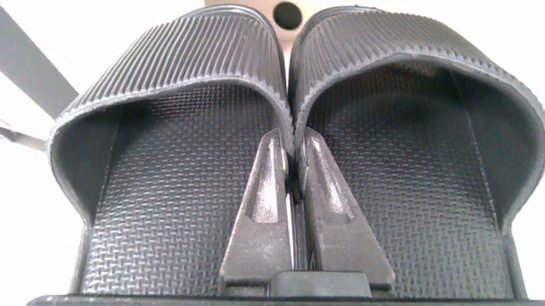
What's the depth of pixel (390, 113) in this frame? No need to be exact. 168 millimeters
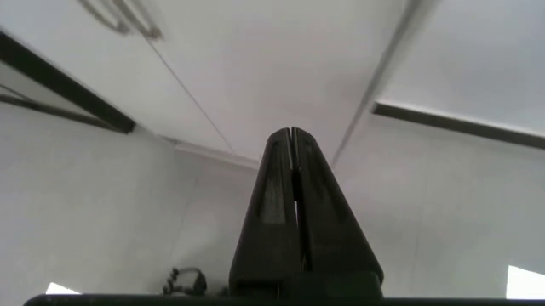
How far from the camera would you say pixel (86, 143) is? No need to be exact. 1129 millimeters
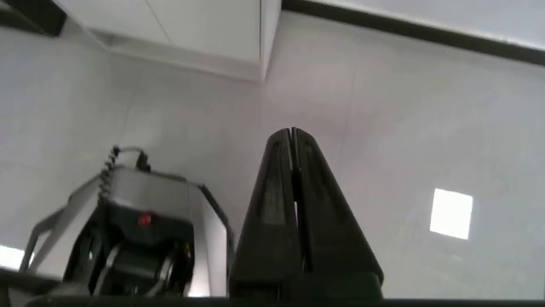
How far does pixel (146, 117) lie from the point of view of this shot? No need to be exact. 1038 millimeters
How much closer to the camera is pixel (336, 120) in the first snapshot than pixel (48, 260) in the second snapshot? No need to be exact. 873 millimeters
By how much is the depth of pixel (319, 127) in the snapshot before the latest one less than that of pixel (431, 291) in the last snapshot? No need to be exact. 476 millimeters
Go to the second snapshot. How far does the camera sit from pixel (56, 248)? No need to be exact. 1047 millimeters
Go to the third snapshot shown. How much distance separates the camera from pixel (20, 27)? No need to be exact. 1036 millimeters
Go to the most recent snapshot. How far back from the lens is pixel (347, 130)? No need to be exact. 1048 millimeters
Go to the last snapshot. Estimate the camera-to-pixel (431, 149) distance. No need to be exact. 1046 millimeters
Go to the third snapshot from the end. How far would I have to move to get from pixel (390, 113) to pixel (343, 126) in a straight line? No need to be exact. 31 millimeters
